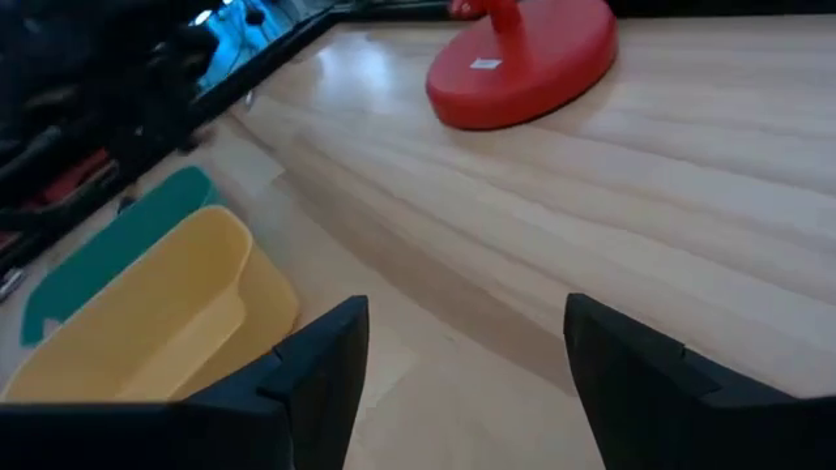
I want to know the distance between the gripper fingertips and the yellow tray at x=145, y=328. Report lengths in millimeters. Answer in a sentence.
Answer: The straight-line distance between the gripper tips and the yellow tray at x=145, y=328 is 259 mm.
